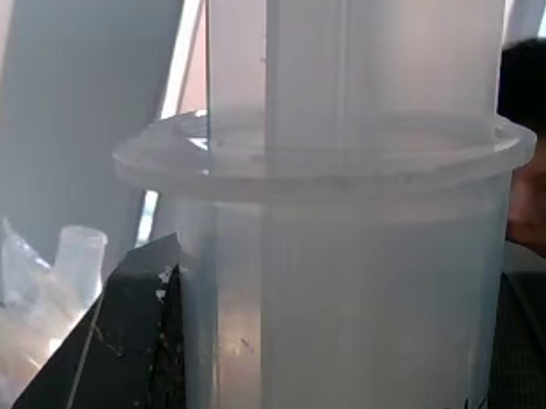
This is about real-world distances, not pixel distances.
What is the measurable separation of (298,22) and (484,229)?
0.096 feet

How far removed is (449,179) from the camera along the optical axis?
7.0 centimetres

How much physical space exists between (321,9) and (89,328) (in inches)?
1.62

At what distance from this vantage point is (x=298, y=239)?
69 mm

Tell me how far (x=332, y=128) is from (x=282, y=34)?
0.011m

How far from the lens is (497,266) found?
7.8cm

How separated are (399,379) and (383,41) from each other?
0.117 ft

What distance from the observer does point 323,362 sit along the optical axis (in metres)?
0.072

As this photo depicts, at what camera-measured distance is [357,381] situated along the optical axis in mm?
73

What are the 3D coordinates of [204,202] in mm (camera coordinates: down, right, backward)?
(0, -7, -73)

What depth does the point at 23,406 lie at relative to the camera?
0.065m

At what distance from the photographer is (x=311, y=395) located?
7.4 centimetres

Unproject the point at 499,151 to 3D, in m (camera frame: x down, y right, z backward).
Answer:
(-0.006, 0.024, -0.074)

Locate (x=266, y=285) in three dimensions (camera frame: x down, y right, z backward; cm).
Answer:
(0.8, -0.1, -7.2)

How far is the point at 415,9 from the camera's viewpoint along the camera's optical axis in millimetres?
75

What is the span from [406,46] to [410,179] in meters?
0.016

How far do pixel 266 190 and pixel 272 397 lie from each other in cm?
2.3

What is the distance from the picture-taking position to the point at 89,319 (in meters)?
0.075
